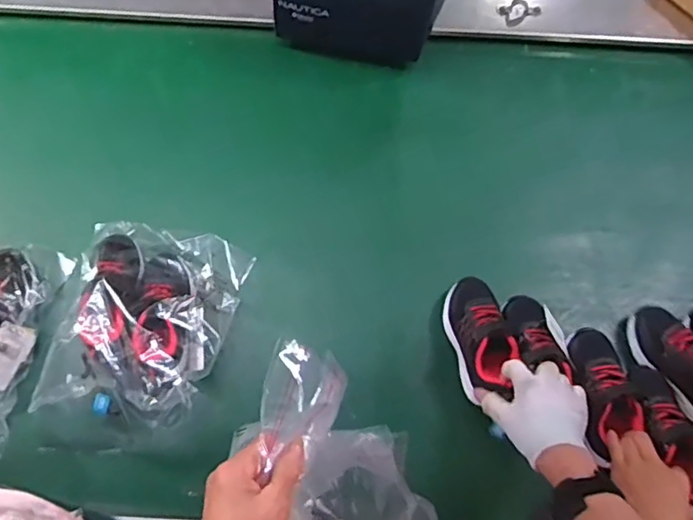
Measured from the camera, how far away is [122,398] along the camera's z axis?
671 mm

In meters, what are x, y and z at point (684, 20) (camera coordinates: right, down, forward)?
(0.577, -0.410, 1.020)

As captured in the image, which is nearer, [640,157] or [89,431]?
[89,431]

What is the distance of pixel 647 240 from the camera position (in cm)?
90.0

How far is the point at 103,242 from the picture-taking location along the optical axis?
760 millimetres

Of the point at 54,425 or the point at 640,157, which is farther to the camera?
the point at 640,157

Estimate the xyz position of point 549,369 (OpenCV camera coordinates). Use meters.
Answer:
(0.242, 0.131, 0.704)

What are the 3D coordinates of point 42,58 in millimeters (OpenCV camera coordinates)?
(-501, -332, 910)

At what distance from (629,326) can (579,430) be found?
8.82 inches

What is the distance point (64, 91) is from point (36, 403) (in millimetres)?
522

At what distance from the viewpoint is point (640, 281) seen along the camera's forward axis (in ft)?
2.822

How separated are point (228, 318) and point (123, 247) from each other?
174 millimetres

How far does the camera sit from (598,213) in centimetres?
93.3

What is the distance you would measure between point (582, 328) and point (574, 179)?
0.905 feet

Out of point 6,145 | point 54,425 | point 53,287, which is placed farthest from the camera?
point 6,145

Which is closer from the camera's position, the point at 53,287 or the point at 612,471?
the point at 612,471

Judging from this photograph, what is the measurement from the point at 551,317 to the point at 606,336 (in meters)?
0.071

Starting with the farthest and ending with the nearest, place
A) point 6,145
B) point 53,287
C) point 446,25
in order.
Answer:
point 446,25
point 6,145
point 53,287

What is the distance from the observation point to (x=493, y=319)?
0.759m

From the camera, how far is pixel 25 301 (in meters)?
0.724

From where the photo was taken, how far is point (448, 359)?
78.8 cm

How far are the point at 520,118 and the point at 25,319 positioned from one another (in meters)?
0.818

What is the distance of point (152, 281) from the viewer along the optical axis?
73.4cm
